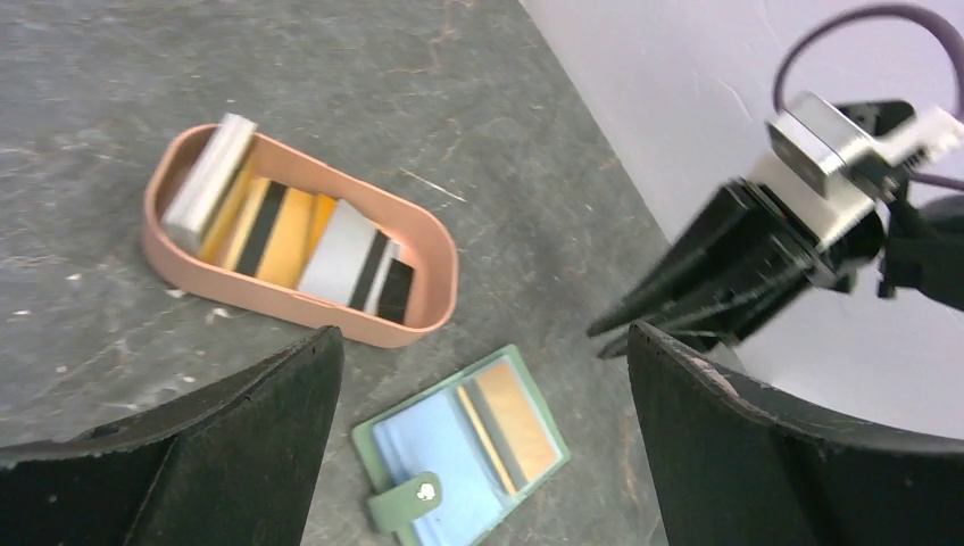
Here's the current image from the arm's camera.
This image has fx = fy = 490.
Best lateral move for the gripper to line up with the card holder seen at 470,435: left.
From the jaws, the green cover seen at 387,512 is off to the left as seen in the photo.
